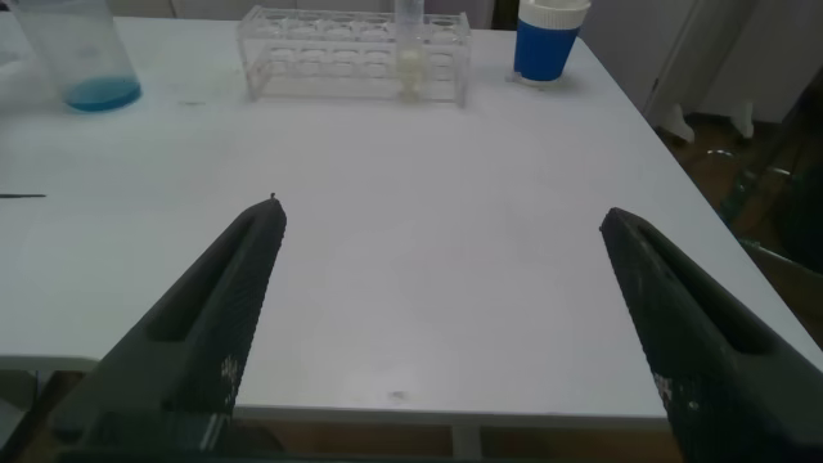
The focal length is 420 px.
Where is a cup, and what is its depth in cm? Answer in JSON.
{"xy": [549, 18], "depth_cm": 44.6}
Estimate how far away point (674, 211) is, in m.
0.346
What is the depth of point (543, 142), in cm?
41.7
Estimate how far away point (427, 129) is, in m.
0.426
